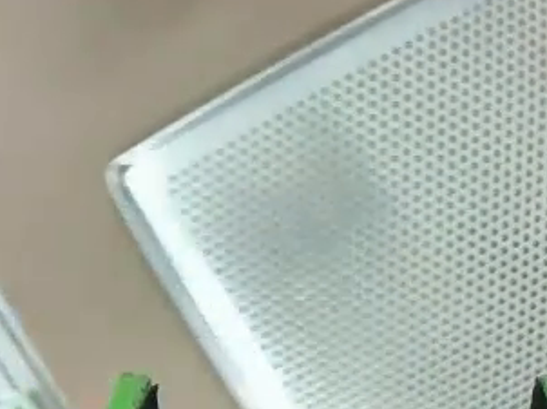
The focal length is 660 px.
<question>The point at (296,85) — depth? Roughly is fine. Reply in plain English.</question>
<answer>About 39 centimeters from the camera.</answer>
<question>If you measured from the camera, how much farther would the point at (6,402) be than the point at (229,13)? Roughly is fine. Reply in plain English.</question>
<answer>About 18 centimeters further away.</answer>
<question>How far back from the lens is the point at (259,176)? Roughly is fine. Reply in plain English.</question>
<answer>Close to 39 centimeters.</answer>
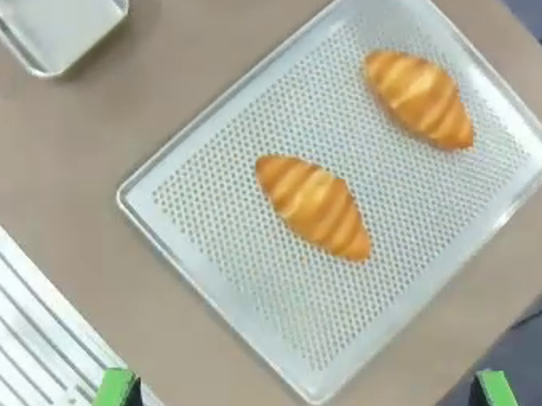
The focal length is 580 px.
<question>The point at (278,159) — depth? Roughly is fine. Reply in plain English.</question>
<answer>About 58 centimeters from the camera.</answer>
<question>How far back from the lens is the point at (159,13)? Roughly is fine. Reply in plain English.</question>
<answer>Close to 61 centimeters.</answer>
